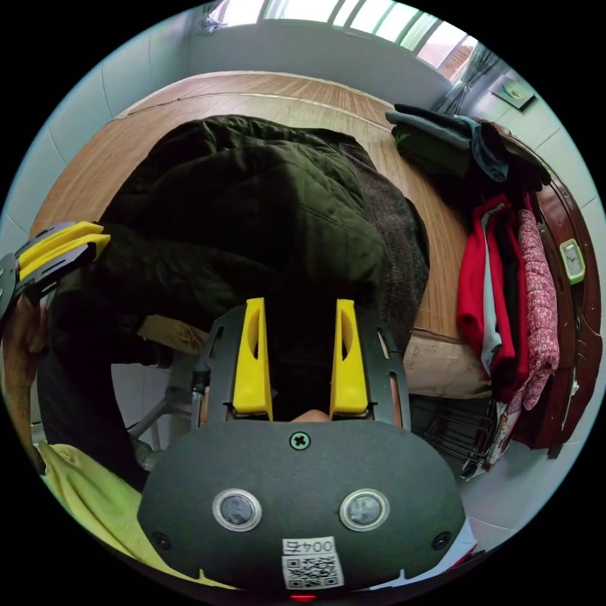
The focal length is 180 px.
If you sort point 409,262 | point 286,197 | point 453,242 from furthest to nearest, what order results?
1. point 453,242
2. point 409,262
3. point 286,197

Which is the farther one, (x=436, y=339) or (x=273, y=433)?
(x=436, y=339)

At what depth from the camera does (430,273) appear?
0.813ft

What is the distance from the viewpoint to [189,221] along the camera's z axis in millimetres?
133

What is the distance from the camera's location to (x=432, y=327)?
0.23 m

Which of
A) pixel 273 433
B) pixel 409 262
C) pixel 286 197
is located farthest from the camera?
pixel 409 262

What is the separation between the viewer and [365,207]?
200 millimetres

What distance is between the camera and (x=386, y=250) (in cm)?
17.8

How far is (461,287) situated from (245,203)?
1.257 feet

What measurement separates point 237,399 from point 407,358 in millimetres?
234

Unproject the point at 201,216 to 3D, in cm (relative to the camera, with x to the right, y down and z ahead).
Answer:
(-9.3, -8.2, 13.2)

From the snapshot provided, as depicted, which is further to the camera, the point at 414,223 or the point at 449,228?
the point at 449,228

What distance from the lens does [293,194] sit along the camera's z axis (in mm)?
113

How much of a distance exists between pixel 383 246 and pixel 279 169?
127mm

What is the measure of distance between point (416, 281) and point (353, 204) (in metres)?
0.12

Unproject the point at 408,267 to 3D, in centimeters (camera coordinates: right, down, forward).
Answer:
(12.7, -4.6, 18.7)

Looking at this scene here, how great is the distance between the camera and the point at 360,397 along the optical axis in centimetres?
6.2

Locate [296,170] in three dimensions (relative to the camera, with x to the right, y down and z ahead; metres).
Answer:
(-0.006, -0.111, 0.118)

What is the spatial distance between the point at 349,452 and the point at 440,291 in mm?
312

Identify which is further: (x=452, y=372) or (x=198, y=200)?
(x=452, y=372)

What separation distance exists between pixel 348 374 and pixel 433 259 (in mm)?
308

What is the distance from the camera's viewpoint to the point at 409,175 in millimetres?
309

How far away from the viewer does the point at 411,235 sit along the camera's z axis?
20.8cm
